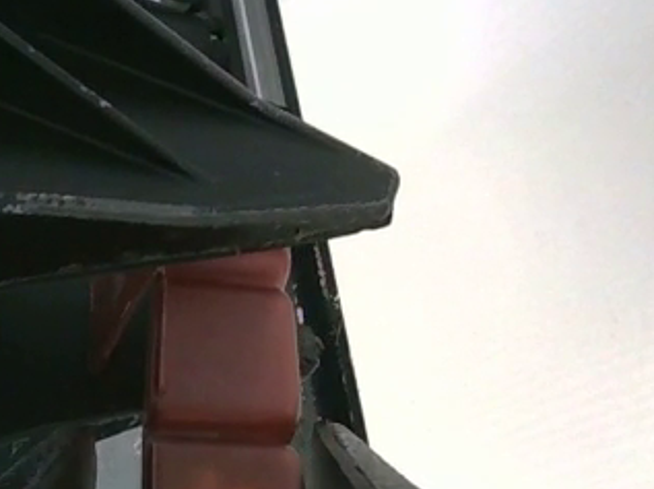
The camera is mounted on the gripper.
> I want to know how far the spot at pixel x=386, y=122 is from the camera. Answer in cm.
It's 43.1cm away.
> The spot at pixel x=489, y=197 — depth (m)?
It's 0.373m away.
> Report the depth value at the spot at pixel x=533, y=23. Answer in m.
Approximately 0.375m.
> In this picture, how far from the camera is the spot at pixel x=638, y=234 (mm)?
Approximately 318mm.
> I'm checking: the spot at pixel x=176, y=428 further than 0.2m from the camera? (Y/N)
N
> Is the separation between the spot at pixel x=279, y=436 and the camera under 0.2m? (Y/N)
Y
